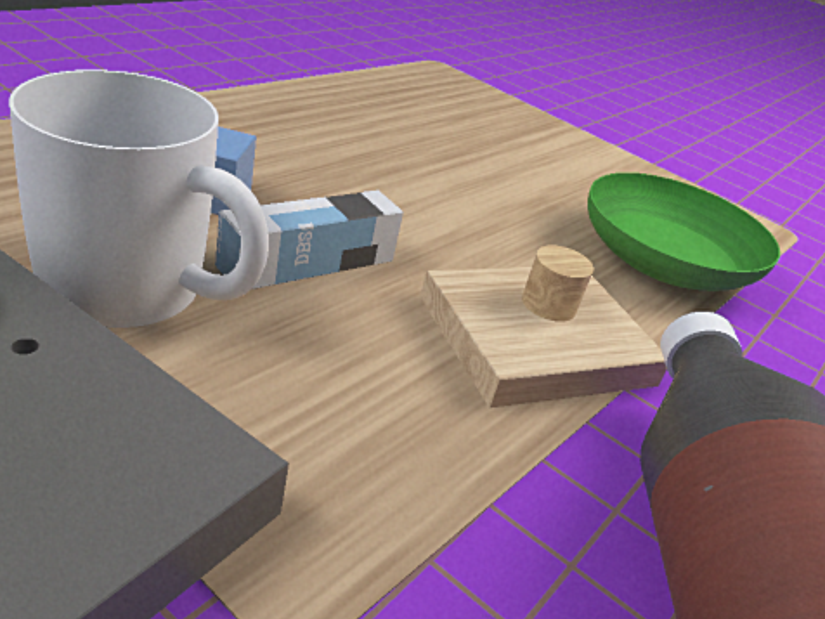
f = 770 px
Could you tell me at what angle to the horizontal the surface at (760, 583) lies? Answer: Approx. 51°.
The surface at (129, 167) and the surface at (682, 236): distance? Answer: Approx. 33.1cm.
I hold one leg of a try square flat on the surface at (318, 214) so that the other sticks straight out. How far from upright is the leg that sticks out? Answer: Approx. 1°.
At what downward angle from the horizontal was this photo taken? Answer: Approx. 34°.
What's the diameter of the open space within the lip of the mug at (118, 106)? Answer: Approx. 6.8cm.
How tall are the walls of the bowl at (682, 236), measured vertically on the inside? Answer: Approx. 2.2cm.
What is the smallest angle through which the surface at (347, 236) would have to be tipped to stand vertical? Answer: Approx. 0°.
